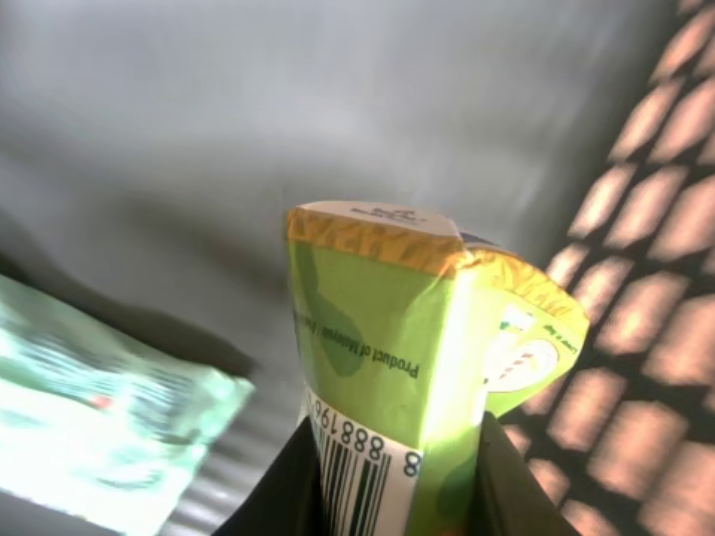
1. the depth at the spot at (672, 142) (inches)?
6.4 inches
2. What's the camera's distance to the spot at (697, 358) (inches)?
4.8 inches
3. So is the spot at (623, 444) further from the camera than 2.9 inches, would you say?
Yes
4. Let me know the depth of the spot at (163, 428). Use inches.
7.9 inches
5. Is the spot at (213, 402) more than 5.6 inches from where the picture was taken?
Yes
